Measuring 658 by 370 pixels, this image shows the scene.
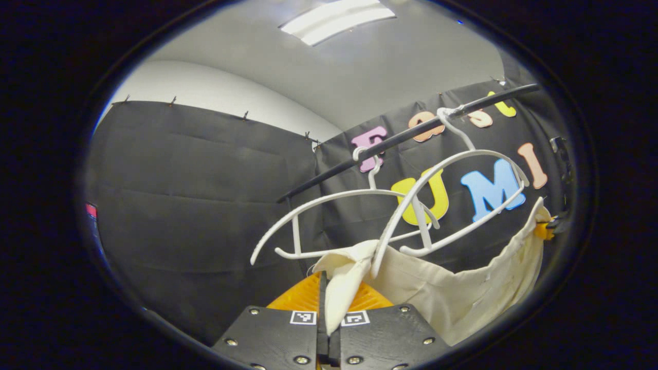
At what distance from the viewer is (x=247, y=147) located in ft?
2.912

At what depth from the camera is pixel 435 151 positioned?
71.9 cm

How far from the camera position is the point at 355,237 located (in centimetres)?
84.3

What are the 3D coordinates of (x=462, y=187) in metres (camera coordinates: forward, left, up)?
(0.559, -0.604, -0.003)

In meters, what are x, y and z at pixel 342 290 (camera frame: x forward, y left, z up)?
(0.090, -0.009, -0.078)

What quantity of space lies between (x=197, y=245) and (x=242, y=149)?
645 millimetres

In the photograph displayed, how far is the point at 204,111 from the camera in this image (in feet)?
2.410

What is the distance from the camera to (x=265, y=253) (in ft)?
2.307

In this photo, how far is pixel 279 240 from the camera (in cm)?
78.4

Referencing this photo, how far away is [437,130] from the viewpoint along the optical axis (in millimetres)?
713

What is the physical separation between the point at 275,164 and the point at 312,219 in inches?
18.00

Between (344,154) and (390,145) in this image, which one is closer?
(390,145)

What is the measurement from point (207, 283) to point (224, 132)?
0.932 meters

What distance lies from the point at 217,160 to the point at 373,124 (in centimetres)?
101.6

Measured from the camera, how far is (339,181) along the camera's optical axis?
104.2 cm

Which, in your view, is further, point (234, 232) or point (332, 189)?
point (332, 189)

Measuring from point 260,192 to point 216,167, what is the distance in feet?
0.937

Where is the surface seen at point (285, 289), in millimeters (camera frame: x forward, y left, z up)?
(669, 217, -591)

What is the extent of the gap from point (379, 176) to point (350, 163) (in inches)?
26.32

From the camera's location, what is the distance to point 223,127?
0.811m

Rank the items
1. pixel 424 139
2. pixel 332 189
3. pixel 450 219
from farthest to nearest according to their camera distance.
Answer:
pixel 332 189
pixel 424 139
pixel 450 219

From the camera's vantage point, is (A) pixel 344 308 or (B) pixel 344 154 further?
(B) pixel 344 154

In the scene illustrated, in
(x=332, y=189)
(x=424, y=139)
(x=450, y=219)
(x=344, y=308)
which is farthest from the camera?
(x=332, y=189)
